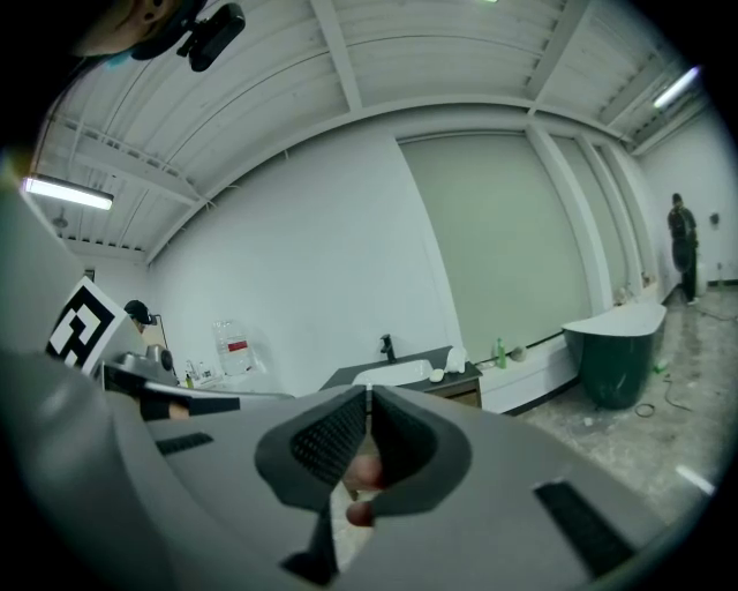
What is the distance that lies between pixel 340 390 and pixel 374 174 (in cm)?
142.4

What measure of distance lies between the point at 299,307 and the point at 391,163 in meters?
1.287

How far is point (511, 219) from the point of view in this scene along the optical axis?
1.159 m

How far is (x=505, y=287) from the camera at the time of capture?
3.852ft

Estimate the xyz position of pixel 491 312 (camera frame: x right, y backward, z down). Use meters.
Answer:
(0.943, -1.193, 0.116)

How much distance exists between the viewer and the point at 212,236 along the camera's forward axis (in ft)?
4.523

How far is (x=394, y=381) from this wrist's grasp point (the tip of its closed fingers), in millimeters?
1005

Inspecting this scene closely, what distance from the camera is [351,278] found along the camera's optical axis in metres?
1.157

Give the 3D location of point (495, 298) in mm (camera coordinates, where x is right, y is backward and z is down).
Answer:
(971, -1188, 8)

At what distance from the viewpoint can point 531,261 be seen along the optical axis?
3.727ft

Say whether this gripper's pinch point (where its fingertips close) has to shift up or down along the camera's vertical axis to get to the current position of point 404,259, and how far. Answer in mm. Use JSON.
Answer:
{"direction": "up", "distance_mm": 302}

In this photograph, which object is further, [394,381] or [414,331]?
[414,331]

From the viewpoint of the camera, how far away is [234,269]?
1.316 m

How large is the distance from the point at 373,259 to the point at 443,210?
72.1 centimetres

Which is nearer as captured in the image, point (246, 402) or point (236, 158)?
point (246, 402)

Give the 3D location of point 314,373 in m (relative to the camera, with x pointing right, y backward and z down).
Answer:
(-0.416, -1.190, 0.561)

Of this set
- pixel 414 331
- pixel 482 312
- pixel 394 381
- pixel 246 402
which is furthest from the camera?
pixel 482 312

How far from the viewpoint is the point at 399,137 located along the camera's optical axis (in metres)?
1.256

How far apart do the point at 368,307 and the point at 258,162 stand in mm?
1649

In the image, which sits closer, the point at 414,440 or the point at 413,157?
the point at 414,440

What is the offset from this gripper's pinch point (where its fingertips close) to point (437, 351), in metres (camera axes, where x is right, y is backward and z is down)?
(0.426, -0.916, 0.286)

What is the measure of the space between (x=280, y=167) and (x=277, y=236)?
0.694 m

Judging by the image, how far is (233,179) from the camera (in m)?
1.238

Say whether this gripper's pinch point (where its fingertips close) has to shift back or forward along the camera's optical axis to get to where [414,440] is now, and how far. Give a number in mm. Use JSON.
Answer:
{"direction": "back", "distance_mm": 41}

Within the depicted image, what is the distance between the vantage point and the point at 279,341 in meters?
1.234

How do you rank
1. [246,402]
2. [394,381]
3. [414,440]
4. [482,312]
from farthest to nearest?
1. [482,312]
2. [394,381]
3. [246,402]
4. [414,440]

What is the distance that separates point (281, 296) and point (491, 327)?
1641 millimetres
